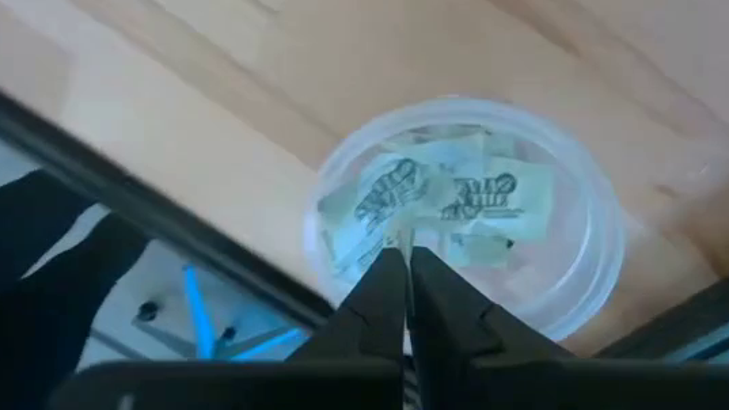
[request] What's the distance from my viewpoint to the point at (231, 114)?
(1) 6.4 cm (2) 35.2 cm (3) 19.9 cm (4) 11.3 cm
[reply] 3
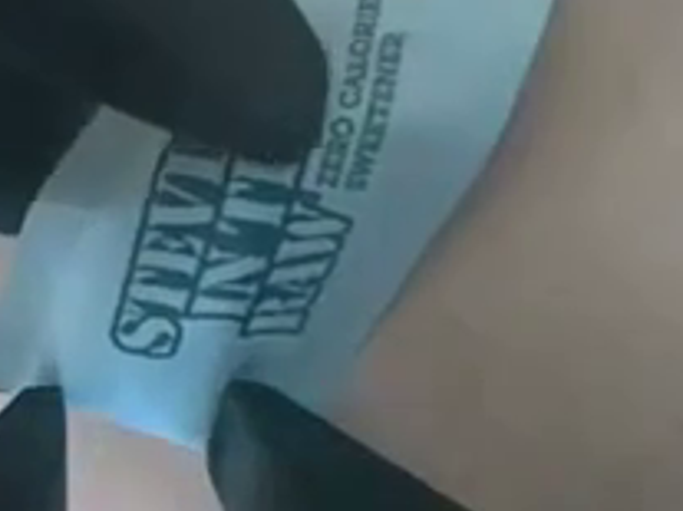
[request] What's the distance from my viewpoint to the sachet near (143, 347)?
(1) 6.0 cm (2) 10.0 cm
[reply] 2
